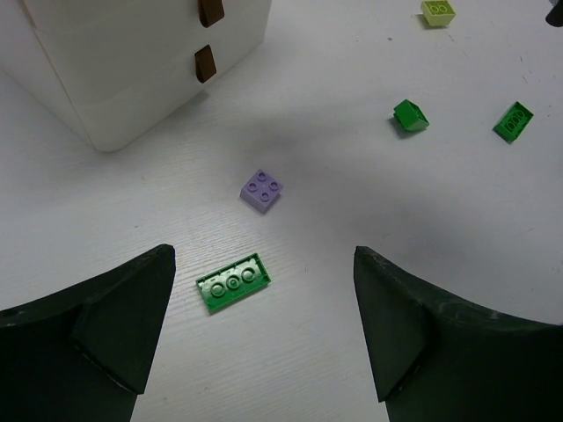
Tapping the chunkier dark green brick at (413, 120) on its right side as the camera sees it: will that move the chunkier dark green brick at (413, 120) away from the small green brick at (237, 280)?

no

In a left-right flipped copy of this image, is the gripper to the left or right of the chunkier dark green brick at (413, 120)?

right

